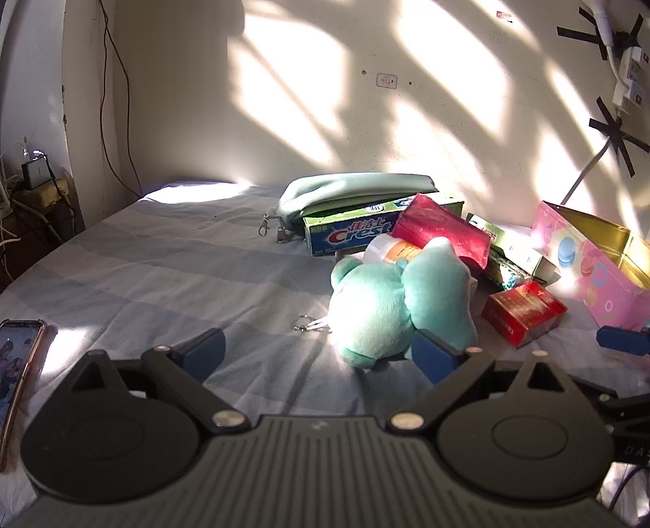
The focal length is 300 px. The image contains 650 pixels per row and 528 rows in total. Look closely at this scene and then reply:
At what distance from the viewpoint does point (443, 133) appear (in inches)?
17.85

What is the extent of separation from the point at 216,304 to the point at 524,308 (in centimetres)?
28.9

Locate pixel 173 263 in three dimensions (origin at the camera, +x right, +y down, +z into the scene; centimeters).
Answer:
(-16.2, 0.3, 31.7)

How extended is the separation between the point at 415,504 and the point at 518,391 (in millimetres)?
46

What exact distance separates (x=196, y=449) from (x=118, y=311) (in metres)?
0.255

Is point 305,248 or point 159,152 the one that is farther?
point 159,152

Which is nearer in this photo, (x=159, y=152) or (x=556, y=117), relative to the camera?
(x=556, y=117)

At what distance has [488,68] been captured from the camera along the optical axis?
0.371 meters

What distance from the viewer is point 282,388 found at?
0.194 meters

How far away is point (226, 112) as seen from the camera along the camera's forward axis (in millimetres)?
498

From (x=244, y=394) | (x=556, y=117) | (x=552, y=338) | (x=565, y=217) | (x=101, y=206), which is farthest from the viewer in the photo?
(x=101, y=206)

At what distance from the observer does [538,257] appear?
27.5 centimetres

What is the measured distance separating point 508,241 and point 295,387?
29.3cm

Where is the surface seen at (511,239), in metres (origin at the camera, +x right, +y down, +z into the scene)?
(0.233, -0.026, 0.309)

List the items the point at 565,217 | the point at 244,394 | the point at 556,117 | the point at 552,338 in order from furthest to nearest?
1. the point at 565,217
2. the point at 556,117
3. the point at 552,338
4. the point at 244,394

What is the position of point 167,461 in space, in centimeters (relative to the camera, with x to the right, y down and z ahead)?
(-2.9, 3.8, 4.4)

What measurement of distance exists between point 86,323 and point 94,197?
1.467ft

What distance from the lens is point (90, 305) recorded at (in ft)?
0.799

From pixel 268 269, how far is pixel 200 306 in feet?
0.280

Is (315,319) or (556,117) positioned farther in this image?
(556,117)

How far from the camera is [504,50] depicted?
346mm

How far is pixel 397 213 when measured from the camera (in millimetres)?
334

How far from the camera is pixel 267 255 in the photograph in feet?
1.117
